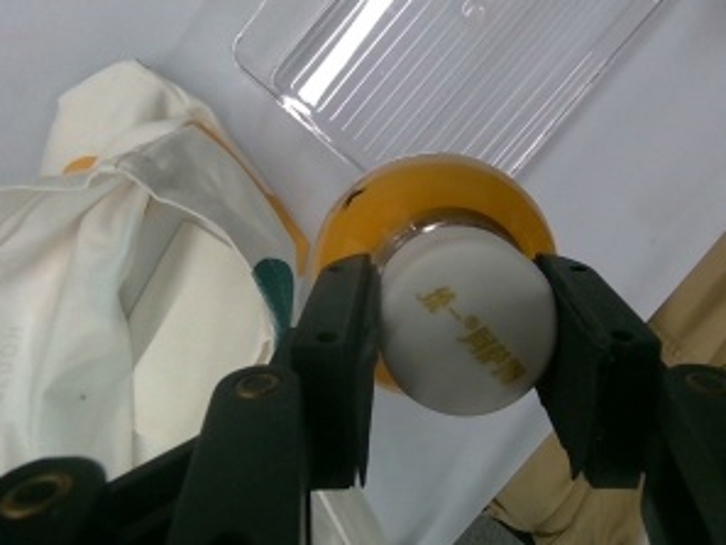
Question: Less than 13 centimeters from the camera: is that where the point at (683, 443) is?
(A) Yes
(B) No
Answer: (A)

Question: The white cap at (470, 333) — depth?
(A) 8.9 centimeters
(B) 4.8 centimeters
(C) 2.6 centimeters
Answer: (A)

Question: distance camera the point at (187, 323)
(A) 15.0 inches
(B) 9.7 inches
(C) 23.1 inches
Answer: (A)

